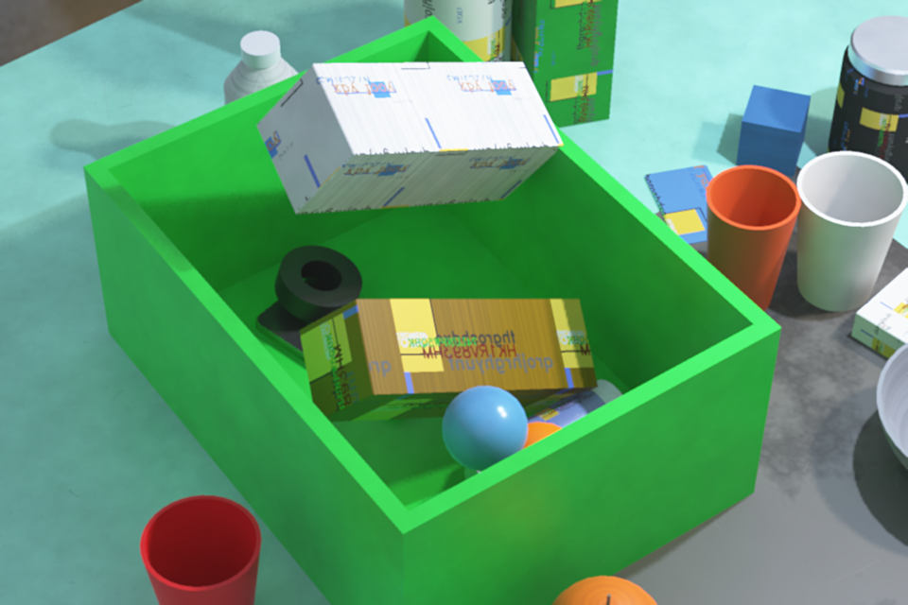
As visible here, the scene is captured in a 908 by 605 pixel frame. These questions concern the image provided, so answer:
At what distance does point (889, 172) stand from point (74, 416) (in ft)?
2.081

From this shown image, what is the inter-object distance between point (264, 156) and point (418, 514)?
403mm

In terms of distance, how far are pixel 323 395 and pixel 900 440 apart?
1.378ft

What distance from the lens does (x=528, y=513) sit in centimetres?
138.0

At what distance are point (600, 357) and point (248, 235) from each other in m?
0.284

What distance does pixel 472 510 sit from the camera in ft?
4.389

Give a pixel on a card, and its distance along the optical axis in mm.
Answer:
[683, 199], 1763 mm

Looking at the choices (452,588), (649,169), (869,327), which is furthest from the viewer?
(649,169)

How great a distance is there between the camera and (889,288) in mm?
1658

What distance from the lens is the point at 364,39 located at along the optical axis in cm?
190.7

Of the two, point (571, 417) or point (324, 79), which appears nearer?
point (324, 79)

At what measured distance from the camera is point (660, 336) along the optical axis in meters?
1.542

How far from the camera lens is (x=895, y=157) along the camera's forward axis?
5.720ft

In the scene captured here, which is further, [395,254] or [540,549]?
[395,254]

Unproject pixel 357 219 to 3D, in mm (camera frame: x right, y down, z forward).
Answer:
(-77, -66, 1730)

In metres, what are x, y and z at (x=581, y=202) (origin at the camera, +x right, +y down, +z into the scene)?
(0.091, -0.071, 1.558)

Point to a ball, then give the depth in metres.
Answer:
(484,427), 1.414 metres

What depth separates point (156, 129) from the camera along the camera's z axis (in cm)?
182.1

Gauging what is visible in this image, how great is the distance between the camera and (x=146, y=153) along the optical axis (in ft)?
5.070
